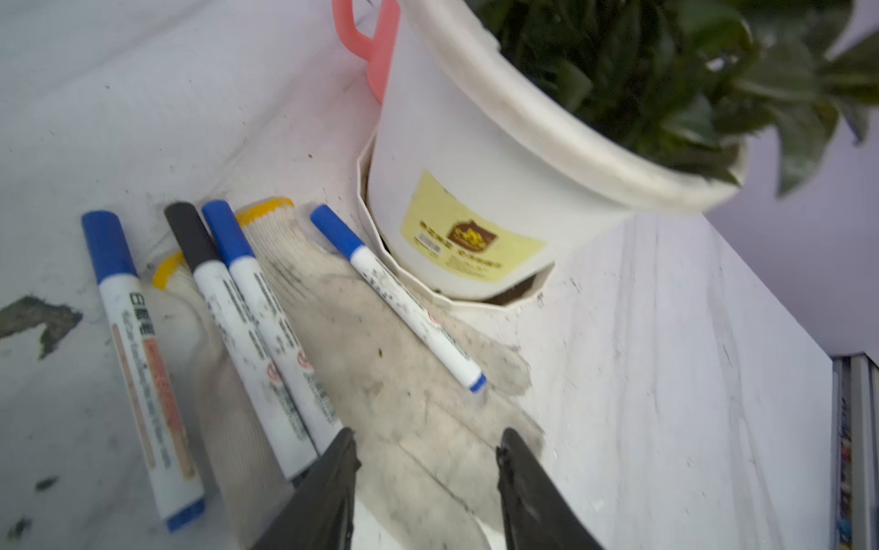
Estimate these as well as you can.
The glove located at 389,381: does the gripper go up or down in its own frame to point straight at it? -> down
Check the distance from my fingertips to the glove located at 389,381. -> around 3.2 in
